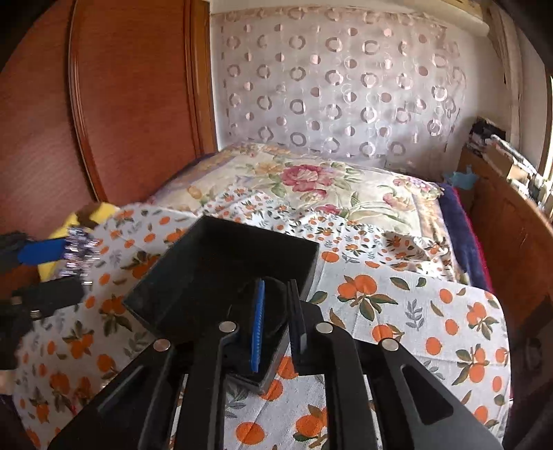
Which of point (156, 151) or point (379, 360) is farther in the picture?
point (156, 151)

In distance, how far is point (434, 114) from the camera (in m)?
1.215

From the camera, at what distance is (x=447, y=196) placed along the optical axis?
0.872m

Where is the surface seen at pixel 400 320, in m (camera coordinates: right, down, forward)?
(0.127, 0.087, 0.176)

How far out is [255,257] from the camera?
213 millimetres

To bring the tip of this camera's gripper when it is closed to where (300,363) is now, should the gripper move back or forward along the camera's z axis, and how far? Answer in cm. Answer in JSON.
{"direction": "back", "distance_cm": 6.1}

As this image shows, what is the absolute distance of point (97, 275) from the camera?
0.223m

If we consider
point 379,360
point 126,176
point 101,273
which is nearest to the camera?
point 379,360

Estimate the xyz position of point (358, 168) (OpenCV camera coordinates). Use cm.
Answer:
(47.4, -36.9, 111.0)

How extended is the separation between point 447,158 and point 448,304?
1.976 metres

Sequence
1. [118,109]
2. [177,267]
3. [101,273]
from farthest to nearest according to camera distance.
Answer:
[118,109]
[101,273]
[177,267]

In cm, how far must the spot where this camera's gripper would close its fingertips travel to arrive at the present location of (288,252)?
7.0

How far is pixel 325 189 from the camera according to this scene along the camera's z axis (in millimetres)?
935

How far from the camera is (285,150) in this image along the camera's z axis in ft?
4.311

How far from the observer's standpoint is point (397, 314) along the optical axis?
0.181m

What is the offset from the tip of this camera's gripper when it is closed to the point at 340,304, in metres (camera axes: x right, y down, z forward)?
(0.064, 0.034, 0.068)

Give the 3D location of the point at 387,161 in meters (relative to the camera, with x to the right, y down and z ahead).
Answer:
(1.037, -0.668, 1.700)

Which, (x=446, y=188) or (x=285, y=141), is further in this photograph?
(x=285, y=141)

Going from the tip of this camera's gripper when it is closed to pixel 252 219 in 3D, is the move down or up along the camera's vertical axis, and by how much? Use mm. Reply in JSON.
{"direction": "up", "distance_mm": 81}

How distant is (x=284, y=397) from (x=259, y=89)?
2.156m

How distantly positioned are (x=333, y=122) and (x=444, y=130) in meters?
1.059

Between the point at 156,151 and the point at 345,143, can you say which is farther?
the point at 345,143

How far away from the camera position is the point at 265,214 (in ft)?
2.332

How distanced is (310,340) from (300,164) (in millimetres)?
1167

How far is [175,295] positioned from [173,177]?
3.298 ft

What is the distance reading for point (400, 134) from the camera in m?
1.493

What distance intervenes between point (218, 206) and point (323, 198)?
0.435m
